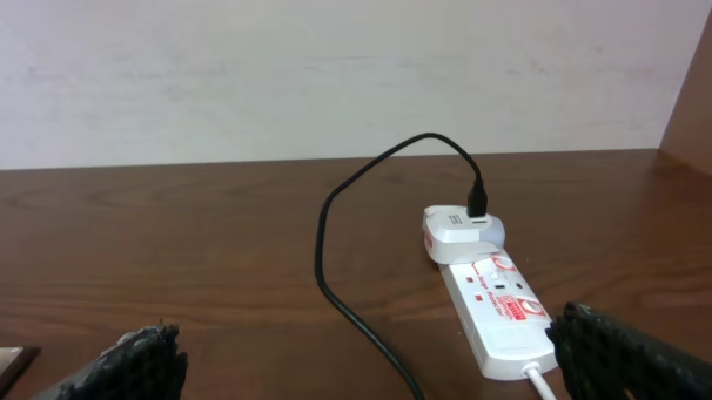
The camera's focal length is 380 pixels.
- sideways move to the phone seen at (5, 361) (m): 0.25 to the left
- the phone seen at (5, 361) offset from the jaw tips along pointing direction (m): 0.13
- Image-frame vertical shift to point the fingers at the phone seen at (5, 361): down
